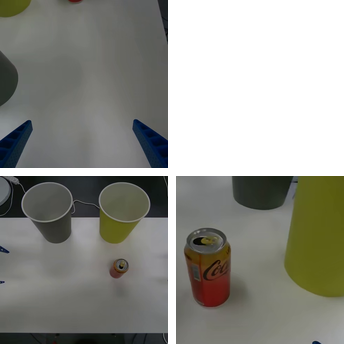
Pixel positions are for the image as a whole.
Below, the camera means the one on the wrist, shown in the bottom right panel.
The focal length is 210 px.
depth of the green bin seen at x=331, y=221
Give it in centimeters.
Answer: 27.4 centimeters.
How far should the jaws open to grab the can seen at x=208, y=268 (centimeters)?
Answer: 6.1 centimeters.
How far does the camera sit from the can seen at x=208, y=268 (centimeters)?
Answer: 27.6 centimeters.
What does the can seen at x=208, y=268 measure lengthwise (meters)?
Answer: 0.127 meters.
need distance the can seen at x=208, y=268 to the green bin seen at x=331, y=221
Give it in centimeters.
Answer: 17.8 centimeters.
